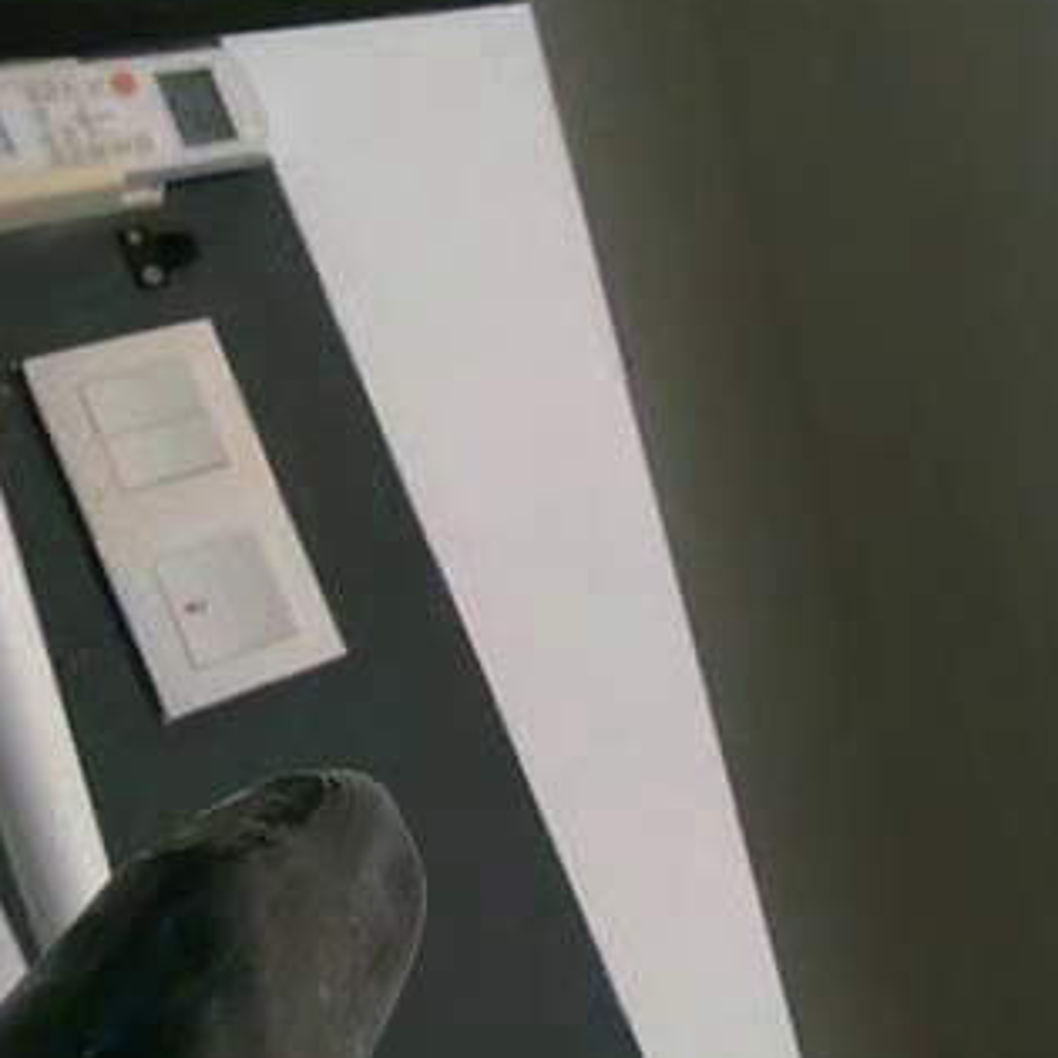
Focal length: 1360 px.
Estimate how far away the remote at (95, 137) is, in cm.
58.5
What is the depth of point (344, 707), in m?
0.566
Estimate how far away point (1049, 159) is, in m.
0.055
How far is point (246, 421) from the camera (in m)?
0.570
